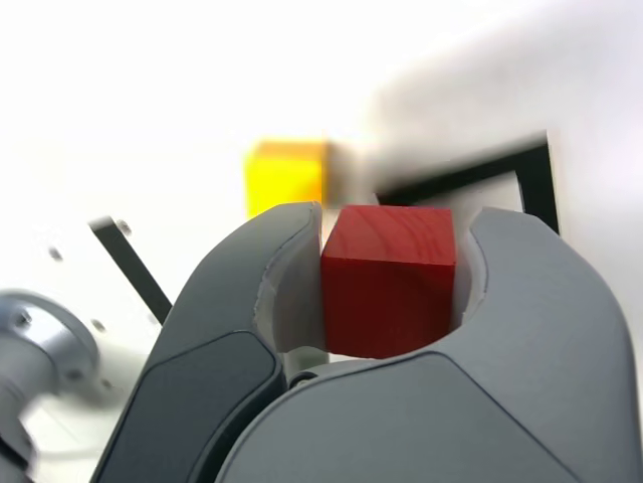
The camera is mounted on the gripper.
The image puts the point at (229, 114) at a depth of 0.222 m.
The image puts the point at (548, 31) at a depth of 0.188 m.
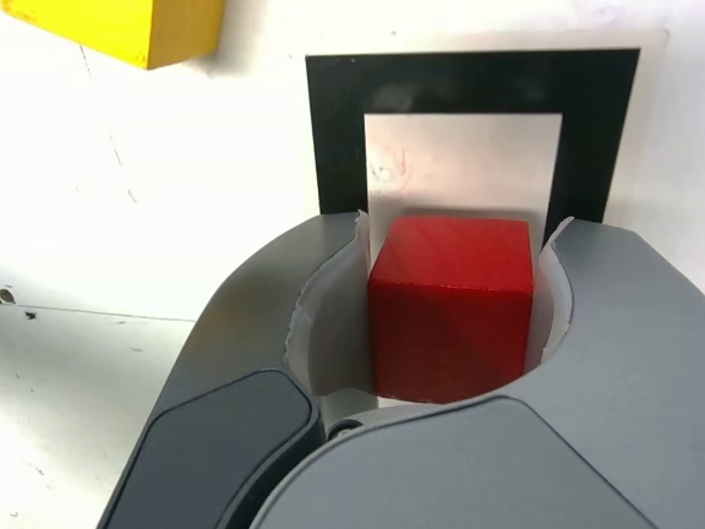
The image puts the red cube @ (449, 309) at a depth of 0.121 m.
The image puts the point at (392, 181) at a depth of 0.165 m.
